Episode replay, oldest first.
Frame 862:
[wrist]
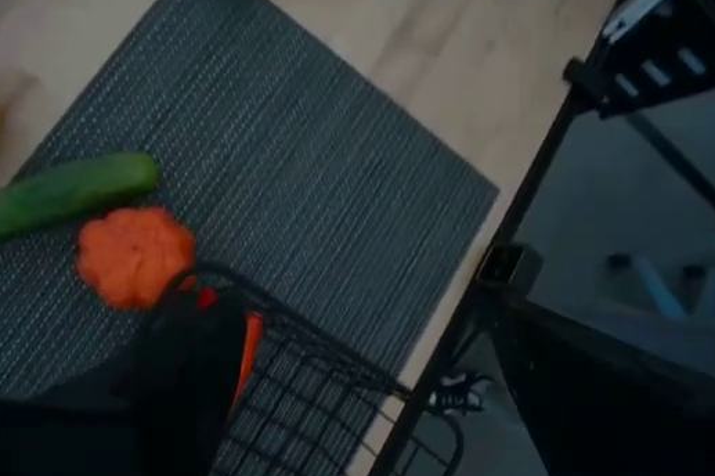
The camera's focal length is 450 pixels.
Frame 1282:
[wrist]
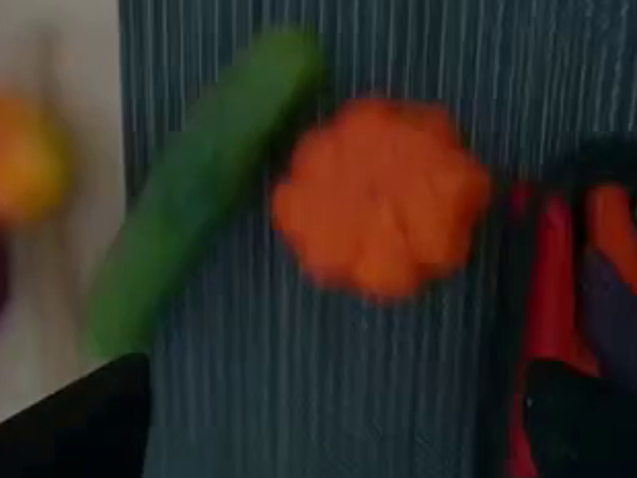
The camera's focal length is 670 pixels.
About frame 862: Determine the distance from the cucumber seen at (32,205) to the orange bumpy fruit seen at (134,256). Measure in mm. Approx. 79 millimeters
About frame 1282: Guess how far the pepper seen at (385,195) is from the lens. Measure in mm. Approx. 233 millimeters
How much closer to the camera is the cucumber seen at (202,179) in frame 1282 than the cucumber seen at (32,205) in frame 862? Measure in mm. 46 millimeters
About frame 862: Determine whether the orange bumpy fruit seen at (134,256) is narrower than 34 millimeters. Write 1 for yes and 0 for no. 0
